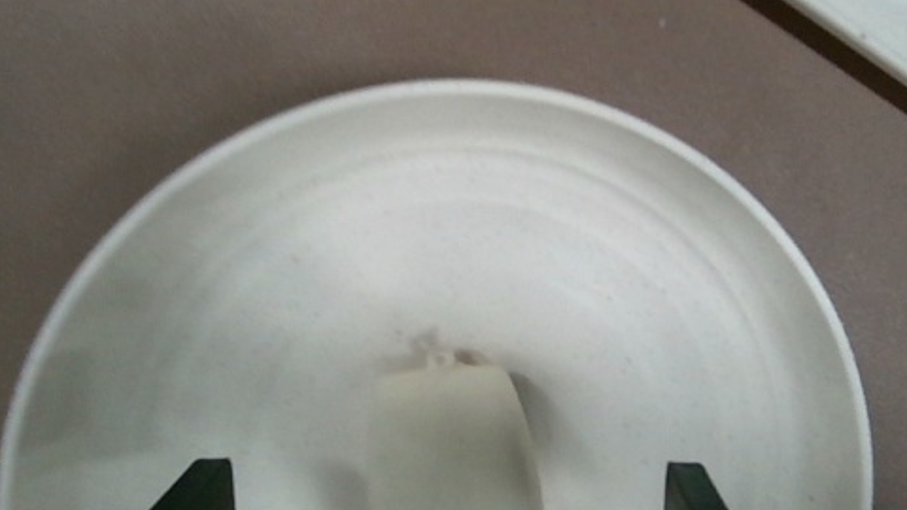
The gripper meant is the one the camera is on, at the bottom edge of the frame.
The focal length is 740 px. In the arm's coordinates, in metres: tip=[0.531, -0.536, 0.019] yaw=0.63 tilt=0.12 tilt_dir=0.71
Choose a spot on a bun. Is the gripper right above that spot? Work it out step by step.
Bun: at (450, 495)
Where the gripper would land: (449, 505)
Offset right in the picture ≈ 0.000 m
Offset up in the picture ≈ 0.005 m
Picture right, in the arm's axes = (cos(yaw), sin(yaw)) = (cos(0.63), sin(0.63)) = (0.808, 0.589)
Picture up, in the arm's axes = (-sin(yaw), cos(yaw)) = (-0.589, 0.808)
Move = offset right * picture right + offset up * picture up = 0.000 * (0.808, 0.589) + 0.005 * (-0.589, 0.808) = (-0.003, 0.004) m
New position = tip + move = (0.531, -0.536) + (-0.003, 0.004) = (0.528, -0.532) m
Length of the move = sqrt((-0.003)^2 + 0.004^2) = 0.005 m
Lined up (within 0.02 m)? 0.005 < 0.02, so yes
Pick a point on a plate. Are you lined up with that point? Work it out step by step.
Plate: at (223, 261)
Where the gripper would land: (449, 505)
Offset right in the picture ≈ -0.049 m
Offset up in the picture ≈ 0.055 m
Picture right, in the arm's axes = (cos(yaw), sin(yaw)) = (cos(0.63), sin(0.63)) = (0.808, 0.589)
Picture up, in the arm's axes = (-sin(yaw), cos(yaw)) = (-0.589, 0.808)
Move = offset right * picture right + offset up * picture up = -0.049 * (0.808, 0.589) + 0.055 * (-0.589, 0.808) = (-0.072, 0.016) m
New position = tip + move = (0.531, -0.536) + (-0.072, 0.016) = (0.459, -0.520) m
Length of the move = sqrt((-0.072)^2 + 0.016^2) = 0.074 m
Lined up (within 0.02 m)? 0.074 >= 0.02, so no
